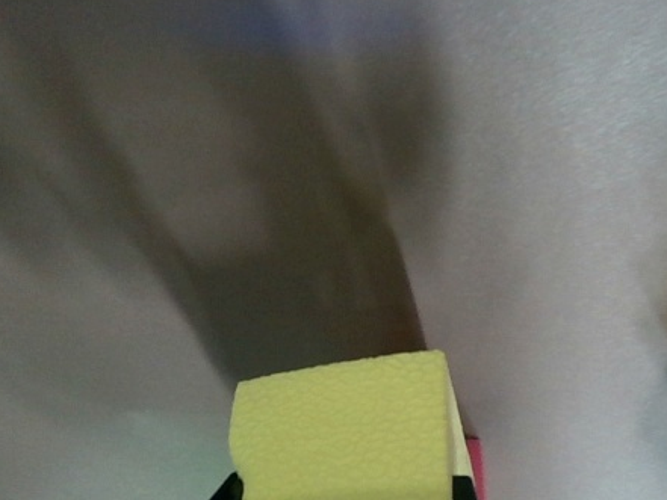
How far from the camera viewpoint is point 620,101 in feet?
0.47

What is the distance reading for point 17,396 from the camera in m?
0.23

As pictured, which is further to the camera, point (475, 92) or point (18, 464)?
point (18, 464)

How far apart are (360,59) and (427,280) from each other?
69 millimetres

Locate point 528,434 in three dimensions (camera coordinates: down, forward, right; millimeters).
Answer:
(71, 214, 75)

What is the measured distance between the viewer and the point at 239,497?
0.14 m

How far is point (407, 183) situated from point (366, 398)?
0.199 feet

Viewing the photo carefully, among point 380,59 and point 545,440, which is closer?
point 380,59

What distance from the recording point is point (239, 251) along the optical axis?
0.18 meters

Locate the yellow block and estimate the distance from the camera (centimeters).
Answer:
(339,478), 12.7 centimeters

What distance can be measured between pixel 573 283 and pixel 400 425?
0.08m

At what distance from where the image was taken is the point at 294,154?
16.4cm

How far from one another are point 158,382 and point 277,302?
0.06m

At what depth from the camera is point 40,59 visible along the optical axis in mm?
159

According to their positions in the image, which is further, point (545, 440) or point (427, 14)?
point (545, 440)

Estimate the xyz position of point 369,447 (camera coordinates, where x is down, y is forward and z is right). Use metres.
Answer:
(0.046, 0.131, 0.008)

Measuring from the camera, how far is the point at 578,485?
0.751 ft

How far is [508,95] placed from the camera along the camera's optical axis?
148 mm
